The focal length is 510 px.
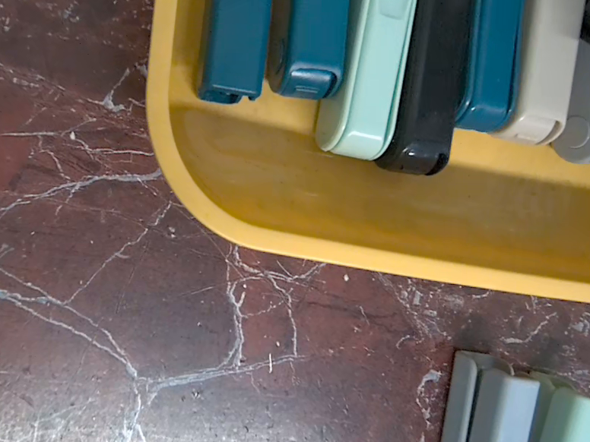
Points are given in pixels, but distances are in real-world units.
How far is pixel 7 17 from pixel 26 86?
0.031 metres

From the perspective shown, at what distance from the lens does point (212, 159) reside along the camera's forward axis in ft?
0.799

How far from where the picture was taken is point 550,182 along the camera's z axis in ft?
1.096

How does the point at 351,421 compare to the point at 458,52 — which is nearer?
the point at 458,52

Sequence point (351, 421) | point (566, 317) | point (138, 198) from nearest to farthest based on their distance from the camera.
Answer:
point (138, 198), point (351, 421), point (566, 317)

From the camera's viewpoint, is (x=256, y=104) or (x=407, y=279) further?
(x=407, y=279)

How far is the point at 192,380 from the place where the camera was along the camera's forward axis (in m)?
0.257

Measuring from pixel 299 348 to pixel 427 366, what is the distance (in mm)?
78

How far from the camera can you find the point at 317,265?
11.07 inches

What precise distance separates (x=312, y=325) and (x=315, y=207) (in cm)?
6.0

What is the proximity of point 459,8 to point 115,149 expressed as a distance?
17.1 cm

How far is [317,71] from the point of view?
9.25 inches

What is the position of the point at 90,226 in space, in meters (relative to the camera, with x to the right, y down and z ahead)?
(-0.098, 0.003, 0.229)

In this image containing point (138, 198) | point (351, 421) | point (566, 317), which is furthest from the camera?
point (566, 317)

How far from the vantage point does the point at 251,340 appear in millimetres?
269

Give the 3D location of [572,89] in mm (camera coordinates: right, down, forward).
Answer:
(137, -65, 301)

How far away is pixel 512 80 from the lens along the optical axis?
27.0 centimetres

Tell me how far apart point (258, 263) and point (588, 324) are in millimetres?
213

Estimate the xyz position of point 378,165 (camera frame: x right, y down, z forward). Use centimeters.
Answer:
(4.0, -2.8, 28.5)

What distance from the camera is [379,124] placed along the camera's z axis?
24.8cm

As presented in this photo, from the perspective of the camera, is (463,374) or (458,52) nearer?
(458,52)

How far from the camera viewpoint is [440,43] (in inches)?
9.97

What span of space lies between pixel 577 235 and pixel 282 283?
0.595ft
